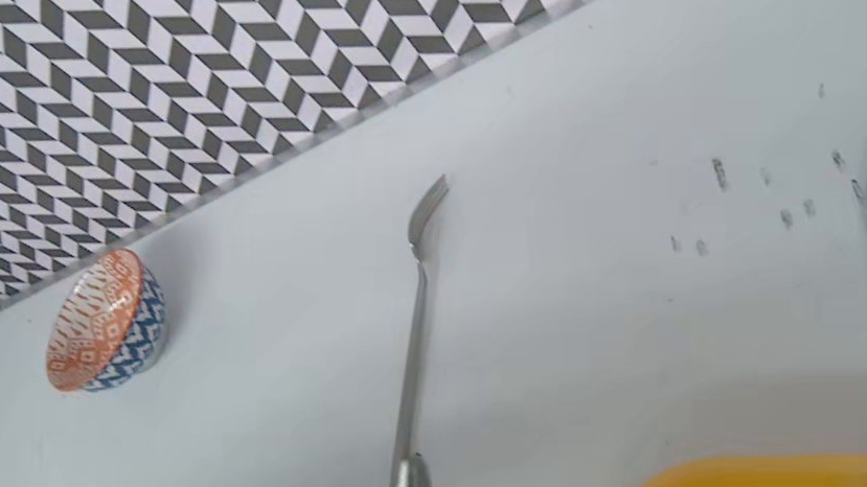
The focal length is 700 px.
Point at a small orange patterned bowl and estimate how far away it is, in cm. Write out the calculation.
Pixel: (107, 334)
Edges: (47, 375), (157, 283)
Size in the image = √((157 - 47)² + (375 - 283)²) = 143 px
Real size ≈ 11.7 cm
Depth = focal length × real size / size in the image = 700 × 11.7 / 143 = 57.3 cm
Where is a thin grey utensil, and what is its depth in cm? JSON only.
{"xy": [417, 334], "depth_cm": 42.2}
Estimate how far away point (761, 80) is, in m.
0.368
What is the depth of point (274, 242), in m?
0.549
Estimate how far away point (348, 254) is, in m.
0.493
